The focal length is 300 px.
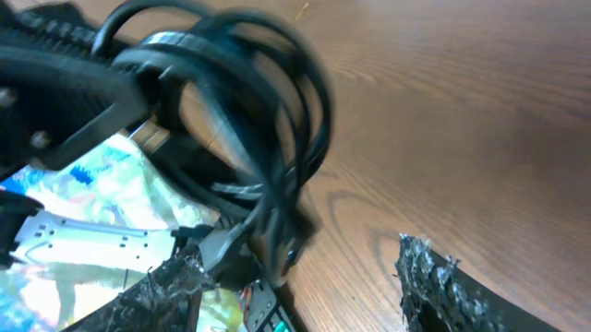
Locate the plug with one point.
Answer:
(217, 244)

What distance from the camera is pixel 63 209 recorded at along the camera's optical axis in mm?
922

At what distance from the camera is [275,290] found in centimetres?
47.6

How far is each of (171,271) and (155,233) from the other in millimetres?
403

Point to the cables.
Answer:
[268, 110]

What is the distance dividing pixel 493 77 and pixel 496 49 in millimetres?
50

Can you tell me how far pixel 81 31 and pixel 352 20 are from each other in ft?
2.295

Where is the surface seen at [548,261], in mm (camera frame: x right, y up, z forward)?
(235, -89, 272)

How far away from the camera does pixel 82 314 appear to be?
1.033 m

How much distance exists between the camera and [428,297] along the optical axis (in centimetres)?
7.5

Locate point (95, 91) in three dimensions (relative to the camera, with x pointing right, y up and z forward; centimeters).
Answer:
(-8.0, 3.0, 12.1)

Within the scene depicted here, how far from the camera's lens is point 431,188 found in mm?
383

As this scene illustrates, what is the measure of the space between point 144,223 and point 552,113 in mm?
1087

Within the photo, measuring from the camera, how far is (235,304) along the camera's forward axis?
489mm

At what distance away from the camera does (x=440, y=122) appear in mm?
419

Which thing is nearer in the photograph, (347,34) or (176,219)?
(347,34)

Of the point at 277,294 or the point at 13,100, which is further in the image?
the point at 277,294

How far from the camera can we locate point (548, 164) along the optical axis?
306mm

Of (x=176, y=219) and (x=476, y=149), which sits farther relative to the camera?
(x=176, y=219)
